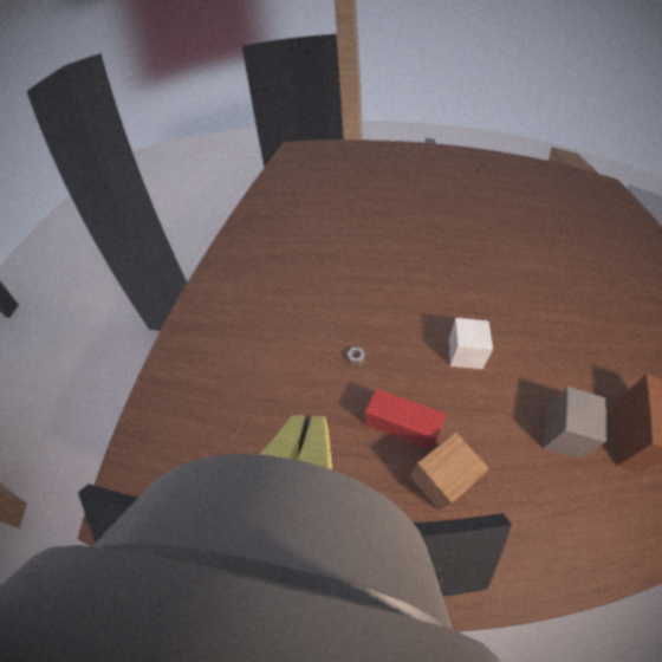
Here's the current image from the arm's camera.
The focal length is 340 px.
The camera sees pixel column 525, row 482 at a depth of 30.0 cm.
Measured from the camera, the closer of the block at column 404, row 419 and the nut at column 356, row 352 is the block.
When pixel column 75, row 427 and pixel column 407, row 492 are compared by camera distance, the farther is pixel column 75, row 427.
